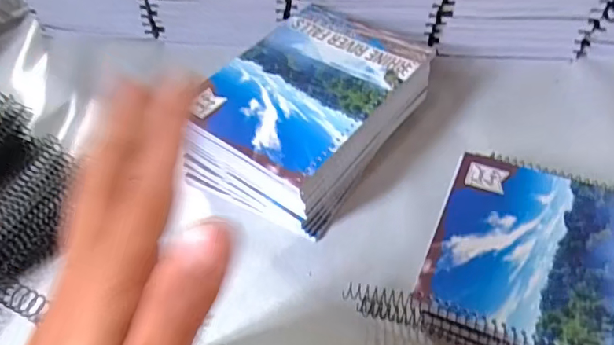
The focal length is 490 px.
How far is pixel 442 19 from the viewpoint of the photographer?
528mm

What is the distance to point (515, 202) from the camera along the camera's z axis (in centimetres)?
38.9

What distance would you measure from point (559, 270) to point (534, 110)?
20.4 centimetres

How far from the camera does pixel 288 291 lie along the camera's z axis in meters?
0.39

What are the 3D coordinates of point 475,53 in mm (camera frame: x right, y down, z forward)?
(186, -131, 546)

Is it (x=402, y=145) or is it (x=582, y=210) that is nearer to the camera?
(x=582, y=210)

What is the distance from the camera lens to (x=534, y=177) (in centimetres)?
40.3

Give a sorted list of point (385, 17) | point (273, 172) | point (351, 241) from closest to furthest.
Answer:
point (273, 172), point (351, 241), point (385, 17)

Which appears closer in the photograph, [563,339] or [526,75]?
[563,339]

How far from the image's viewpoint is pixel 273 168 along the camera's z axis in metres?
0.38

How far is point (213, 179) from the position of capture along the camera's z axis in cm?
45.9

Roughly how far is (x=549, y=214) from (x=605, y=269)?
53 millimetres

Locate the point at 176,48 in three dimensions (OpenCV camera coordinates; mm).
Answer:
(-162, -155, 612)

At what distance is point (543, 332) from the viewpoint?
0.32 meters

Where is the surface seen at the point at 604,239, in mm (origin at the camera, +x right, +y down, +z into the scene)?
(219, 49, 364)

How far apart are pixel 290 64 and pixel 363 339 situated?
247 mm

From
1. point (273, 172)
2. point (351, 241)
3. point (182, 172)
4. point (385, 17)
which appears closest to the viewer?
point (273, 172)

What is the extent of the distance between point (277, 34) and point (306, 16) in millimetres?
41

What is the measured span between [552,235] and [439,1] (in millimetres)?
265

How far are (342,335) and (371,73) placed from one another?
0.735 ft

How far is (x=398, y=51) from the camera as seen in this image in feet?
1.50

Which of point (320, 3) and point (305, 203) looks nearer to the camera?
point (305, 203)

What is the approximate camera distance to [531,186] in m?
0.40
